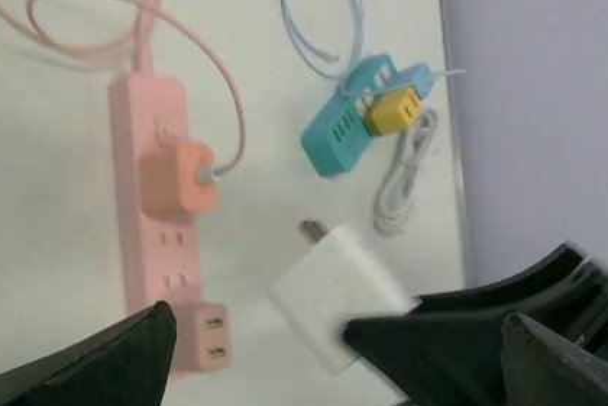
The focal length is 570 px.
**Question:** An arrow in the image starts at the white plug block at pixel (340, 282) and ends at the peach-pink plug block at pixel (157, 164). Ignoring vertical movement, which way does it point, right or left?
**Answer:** left

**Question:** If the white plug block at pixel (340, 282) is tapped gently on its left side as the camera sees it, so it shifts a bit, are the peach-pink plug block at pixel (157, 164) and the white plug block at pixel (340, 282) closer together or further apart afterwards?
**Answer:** further apart

